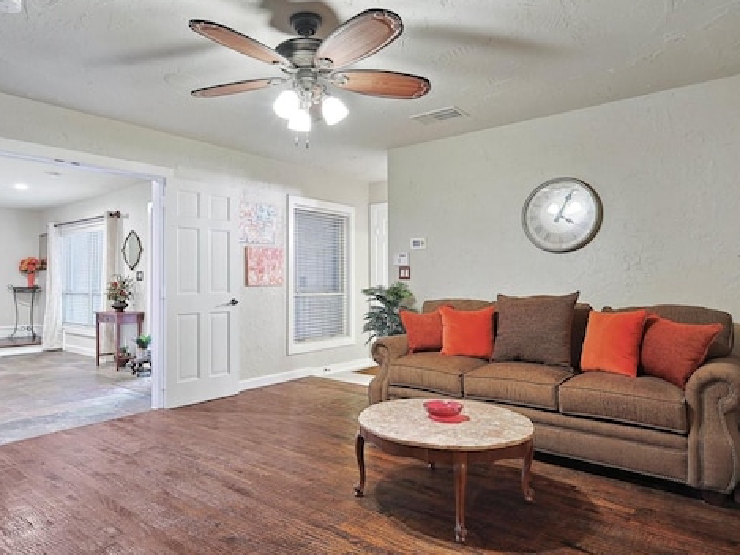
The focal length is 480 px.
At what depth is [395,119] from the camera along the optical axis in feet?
13.5

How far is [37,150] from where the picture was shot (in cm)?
346

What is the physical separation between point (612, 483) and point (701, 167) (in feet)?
7.49

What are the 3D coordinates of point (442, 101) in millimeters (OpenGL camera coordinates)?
(541, 1343, -3752)

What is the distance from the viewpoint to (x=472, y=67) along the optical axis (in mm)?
3166

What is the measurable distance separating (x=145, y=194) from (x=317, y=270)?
2.62 metres

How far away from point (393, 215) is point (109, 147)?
2.76 metres

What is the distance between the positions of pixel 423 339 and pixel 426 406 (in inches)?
55.3

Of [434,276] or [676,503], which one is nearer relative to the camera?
[676,503]

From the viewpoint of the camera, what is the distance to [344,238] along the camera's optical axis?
6576mm

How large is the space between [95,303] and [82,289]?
55 cm

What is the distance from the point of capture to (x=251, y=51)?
7.30ft

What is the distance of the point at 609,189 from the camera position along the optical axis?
3919mm

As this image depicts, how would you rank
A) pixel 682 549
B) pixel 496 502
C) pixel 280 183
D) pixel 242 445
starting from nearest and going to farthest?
1. pixel 682 549
2. pixel 496 502
3. pixel 242 445
4. pixel 280 183

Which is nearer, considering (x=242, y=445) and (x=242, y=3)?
(x=242, y=3)

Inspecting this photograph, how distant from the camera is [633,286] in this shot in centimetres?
381

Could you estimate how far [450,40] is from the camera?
2.82 metres

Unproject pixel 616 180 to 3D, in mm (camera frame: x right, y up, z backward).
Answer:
(1894, 748, -3892)

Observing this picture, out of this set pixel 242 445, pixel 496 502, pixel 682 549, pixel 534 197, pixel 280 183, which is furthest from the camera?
pixel 280 183

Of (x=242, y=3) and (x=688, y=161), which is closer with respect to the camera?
(x=242, y=3)

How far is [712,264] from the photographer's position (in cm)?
352

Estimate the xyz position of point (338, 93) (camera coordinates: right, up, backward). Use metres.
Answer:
(-0.25, 1.36, -3.57)

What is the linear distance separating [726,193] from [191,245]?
168 inches
